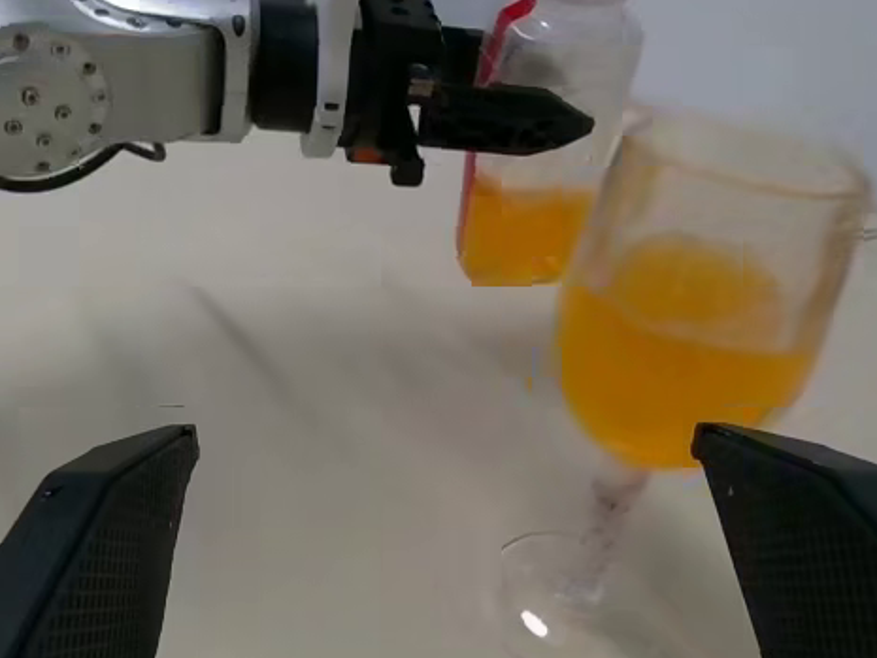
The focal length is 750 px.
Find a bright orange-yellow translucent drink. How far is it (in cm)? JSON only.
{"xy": [676, 347], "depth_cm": 18.4}
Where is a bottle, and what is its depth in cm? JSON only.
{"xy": [566, 38], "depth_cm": 28.0}
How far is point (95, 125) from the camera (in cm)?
25.4
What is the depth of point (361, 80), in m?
0.271
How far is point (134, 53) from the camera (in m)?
0.244
